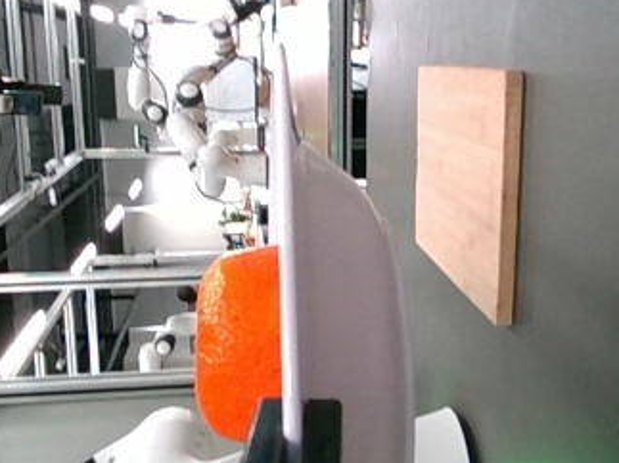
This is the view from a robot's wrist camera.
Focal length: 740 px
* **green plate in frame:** nope
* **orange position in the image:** (234,343)
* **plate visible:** yep
